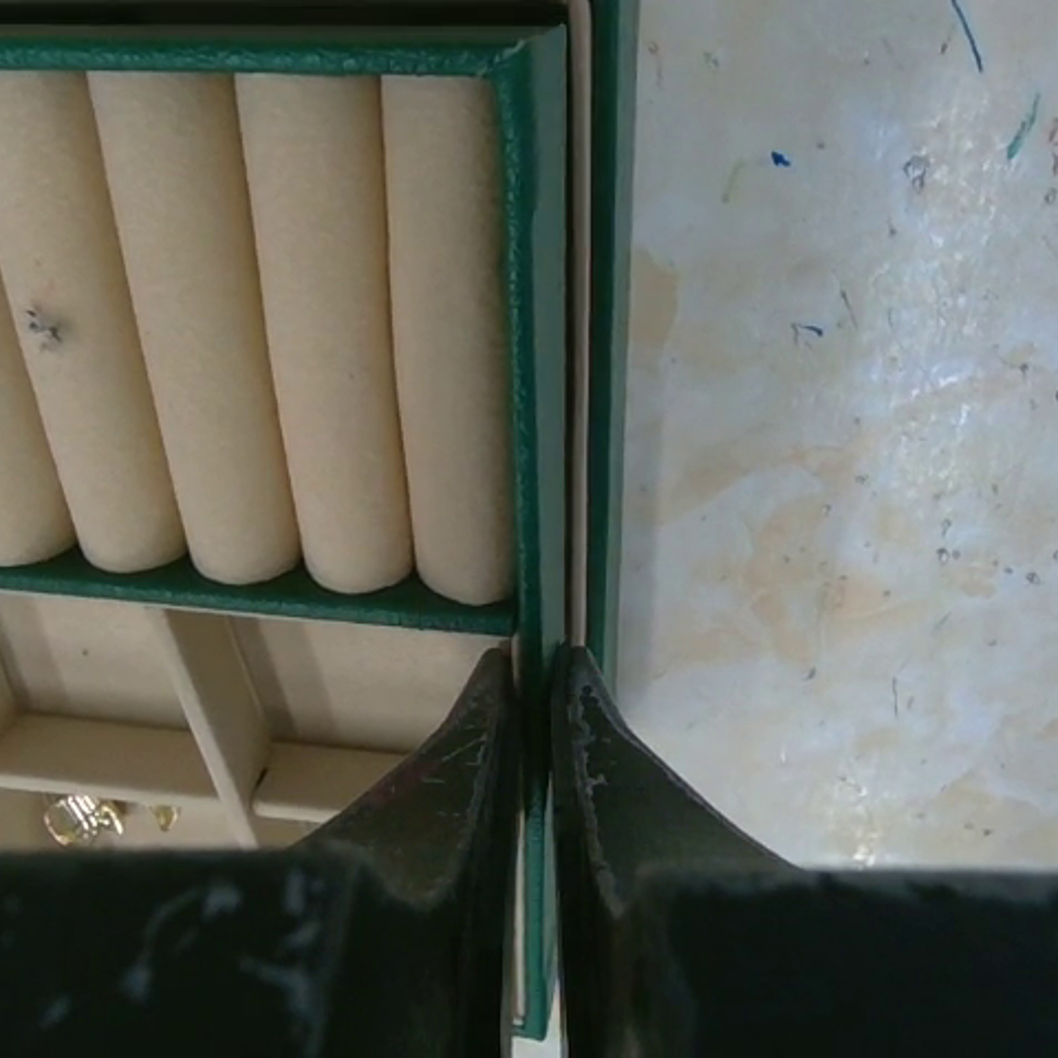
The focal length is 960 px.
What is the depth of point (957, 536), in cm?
21.3
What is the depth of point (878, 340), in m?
0.195
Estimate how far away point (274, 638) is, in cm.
15.5
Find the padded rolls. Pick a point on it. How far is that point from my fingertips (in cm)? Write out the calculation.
Where the fingertips would meet: at (541, 667), depth ~ 14.9 cm
Padded rolls: at (73, 309), depth ~ 11.4 cm
Ahead = object depth - fingertip depth = 11.4 - 14.9 = -3.5 cm
Right of the fingertips ~ -5.5 cm
Down from the fingertips ~ -4.8 cm
Straight-line distance = sqrt(ahead**2 + right**2 + down**2) = sqrt((-3.5)**2 + (-5.5)**2 + (-4.8)**2) = 8.1 cm
